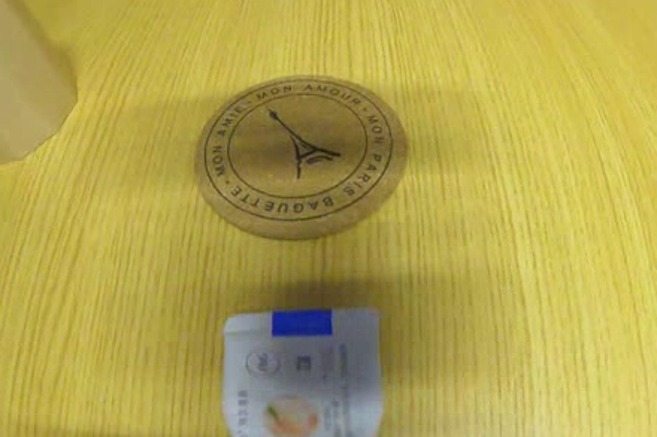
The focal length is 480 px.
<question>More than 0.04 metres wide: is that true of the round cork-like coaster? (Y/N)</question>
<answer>Y</answer>
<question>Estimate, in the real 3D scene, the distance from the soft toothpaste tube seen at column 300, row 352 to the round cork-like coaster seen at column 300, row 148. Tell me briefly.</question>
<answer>Around 0.117 metres.</answer>
